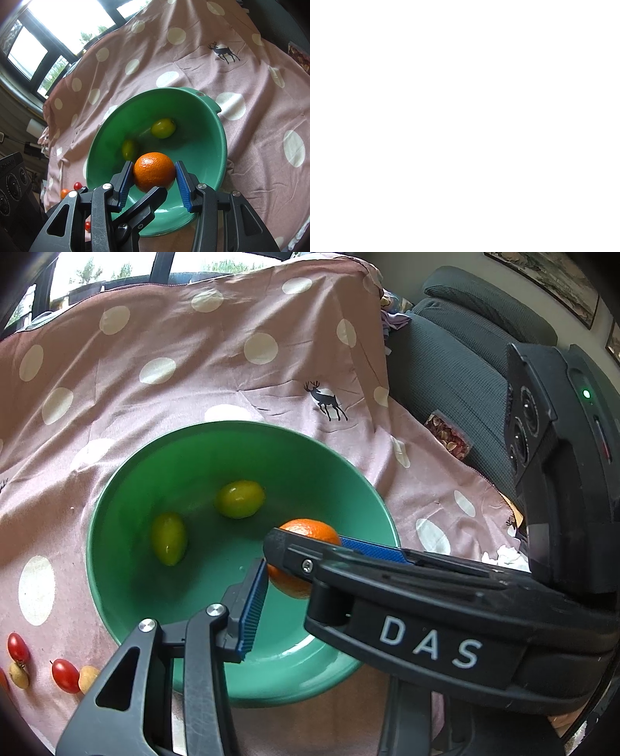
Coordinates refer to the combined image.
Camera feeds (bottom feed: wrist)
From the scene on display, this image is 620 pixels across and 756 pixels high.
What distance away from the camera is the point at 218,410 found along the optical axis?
12.36 inches

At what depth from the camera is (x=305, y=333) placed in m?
0.388

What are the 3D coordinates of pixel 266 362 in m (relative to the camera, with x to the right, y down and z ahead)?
(-0.085, -0.272, 0.388)

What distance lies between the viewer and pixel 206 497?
208mm

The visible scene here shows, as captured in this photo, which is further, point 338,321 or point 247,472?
point 338,321

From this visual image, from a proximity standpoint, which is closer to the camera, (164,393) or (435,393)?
(164,393)

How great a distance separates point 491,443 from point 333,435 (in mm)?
422

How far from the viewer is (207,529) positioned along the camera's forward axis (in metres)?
0.200

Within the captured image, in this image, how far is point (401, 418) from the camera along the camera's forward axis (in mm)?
514

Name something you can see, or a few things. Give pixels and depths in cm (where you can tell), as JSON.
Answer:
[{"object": "green bowl", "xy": [93, 546]}, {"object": "spotted cloth", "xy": [174, 348], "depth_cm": 31.3}]

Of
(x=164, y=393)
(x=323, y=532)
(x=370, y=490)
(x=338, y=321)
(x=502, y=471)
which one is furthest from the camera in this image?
(x=502, y=471)

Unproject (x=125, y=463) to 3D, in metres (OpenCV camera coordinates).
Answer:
(-0.129, -0.030, 0.126)

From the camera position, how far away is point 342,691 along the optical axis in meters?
0.144

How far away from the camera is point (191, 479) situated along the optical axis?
196 millimetres

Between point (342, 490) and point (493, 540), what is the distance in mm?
407

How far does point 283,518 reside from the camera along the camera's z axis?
232 mm

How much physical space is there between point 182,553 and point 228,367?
13.97 inches

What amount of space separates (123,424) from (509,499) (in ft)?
2.556
